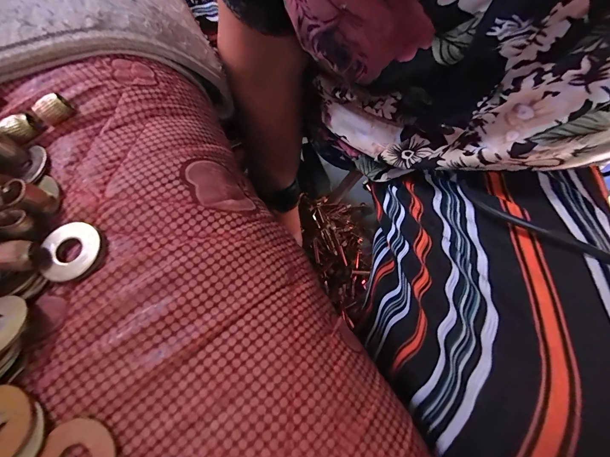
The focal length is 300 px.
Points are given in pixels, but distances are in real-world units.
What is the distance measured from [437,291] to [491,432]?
8.1 cm

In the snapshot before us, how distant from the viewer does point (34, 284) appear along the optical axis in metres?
0.119

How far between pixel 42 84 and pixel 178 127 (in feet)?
0.230

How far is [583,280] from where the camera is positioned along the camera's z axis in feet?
0.501

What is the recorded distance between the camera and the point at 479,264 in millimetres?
181

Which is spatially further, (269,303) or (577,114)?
(577,114)

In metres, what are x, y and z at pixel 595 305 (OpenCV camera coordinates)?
(0.139, 0.037, 0.143)

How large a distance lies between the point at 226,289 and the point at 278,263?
2.8 centimetres

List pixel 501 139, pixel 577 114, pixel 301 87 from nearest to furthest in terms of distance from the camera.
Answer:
pixel 577 114
pixel 501 139
pixel 301 87

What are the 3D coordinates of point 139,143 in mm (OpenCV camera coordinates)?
(-82, -42, 148)

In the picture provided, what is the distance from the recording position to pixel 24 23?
157mm

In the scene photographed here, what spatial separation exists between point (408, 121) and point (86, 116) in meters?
0.202

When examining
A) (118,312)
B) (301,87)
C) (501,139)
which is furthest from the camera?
(301,87)

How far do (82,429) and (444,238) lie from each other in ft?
0.712

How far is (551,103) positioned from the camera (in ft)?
0.518

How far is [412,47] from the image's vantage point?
0.170 metres

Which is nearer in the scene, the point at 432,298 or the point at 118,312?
the point at 118,312

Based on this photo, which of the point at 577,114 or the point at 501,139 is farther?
the point at 501,139

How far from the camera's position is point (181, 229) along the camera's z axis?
131 millimetres

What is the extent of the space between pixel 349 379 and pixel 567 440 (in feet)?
0.264

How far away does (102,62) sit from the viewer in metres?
0.164

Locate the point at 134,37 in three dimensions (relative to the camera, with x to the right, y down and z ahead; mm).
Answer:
(-99, -111, 174)

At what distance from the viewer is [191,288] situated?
119 millimetres
